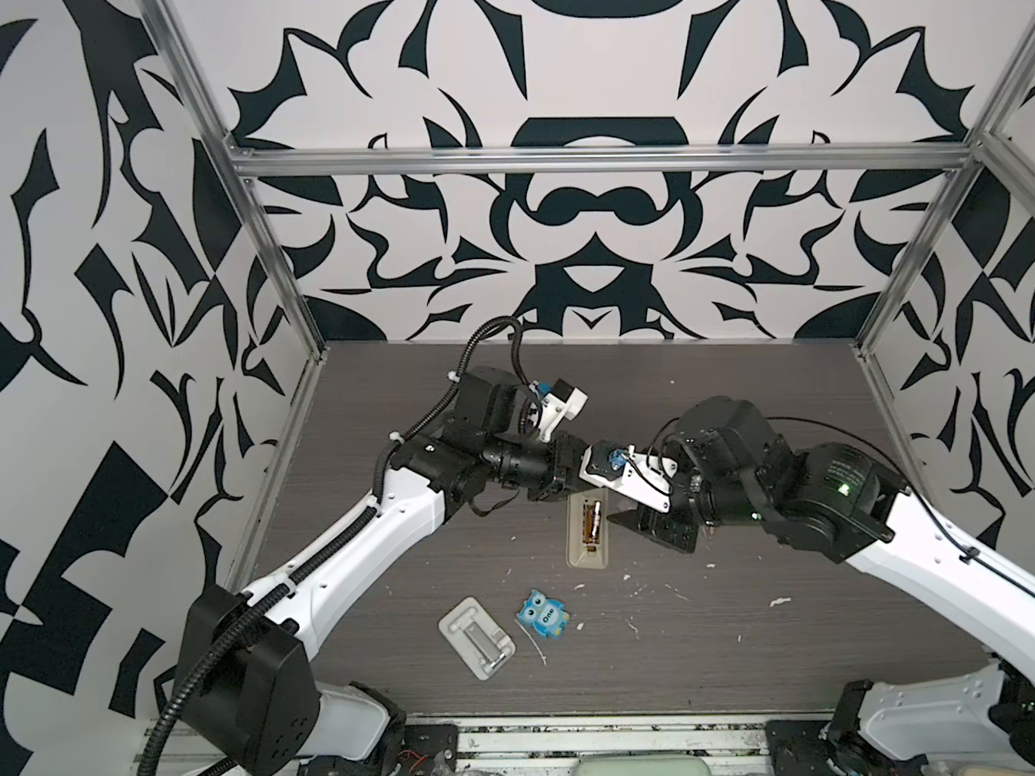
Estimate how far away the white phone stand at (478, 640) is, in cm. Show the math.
Opposite edges: (449, 611), (506, 668)
True size ≈ 11.5 cm
Size in the image = sqrt((506 - 449)^2 + (668 - 611)^2) = 81 px
Focal length ≈ 580 px
Depth = focal length * true size / size in the image = 580 * 11.5 / 81 = 82.3 cm
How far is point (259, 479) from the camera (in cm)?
107.5
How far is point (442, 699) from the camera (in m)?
0.807
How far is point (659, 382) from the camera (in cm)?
117.2
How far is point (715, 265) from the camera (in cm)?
114.7
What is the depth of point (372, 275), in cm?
114.5
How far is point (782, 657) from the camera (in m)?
0.838
